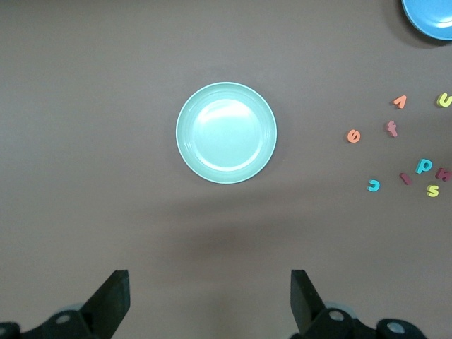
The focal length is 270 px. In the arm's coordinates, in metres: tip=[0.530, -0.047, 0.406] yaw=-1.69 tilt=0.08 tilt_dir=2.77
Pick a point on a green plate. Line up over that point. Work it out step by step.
Green plate: at (226, 133)
Spot straight below the gripper: (227, 170)
Error right in the image ≈ -0.001 m
Error up in the image ≈ 0.073 m
Image right, in the arm's axes = (cos(yaw), sin(yaw)) = (cos(-1.69), sin(-1.69)) = (-0.119, -0.993)
Image up, in the arm's axes = (-sin(yaw), cos(yaw)) = (0.993, -0.119)
Move = error right · image right + error up · image up = -0.001 · (-0.119, -0.993) + 0.073 · (0.993, -0.119) = (0.073, -0.008) m
Goal = tip + move = (0.530, -0.047) + (0.073, -0.008) = (0.603, -0.055) m
Distance to move = √(0.073² + (-0.008)²) = 0.073 m
Already lined up (within 0.02 m)? 0.073 ≥ 0.02, so no
